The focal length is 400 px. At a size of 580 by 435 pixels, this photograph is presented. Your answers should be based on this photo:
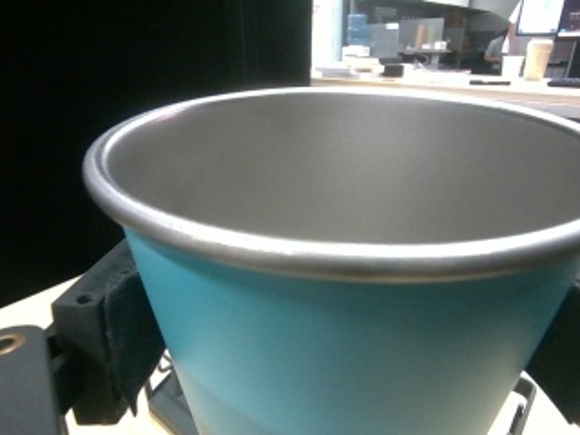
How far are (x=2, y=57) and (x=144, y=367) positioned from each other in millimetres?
845

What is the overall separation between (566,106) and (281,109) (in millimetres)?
1382

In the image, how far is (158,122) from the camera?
8.9cm

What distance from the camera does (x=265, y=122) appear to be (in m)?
0.12

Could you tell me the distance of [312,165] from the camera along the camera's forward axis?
136 mm

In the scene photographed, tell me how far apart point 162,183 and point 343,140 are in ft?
0.22

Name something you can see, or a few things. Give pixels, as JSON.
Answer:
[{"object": "cup", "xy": [363, 298]}]

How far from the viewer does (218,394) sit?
63 millimetres

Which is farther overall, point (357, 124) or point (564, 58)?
point (564, 58)

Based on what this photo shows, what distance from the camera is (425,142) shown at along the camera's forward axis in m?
0.12

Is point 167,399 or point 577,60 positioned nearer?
point 167,399

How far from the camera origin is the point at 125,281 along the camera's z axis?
0.240 ft

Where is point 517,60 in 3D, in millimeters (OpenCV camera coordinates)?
(849, -585, 1449)

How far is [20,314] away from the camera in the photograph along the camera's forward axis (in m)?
0.42

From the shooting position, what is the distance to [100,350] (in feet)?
0.22

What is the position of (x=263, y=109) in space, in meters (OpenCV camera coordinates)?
(-0.008, -0.033, 0.121)

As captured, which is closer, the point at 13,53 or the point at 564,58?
the point at 13,53
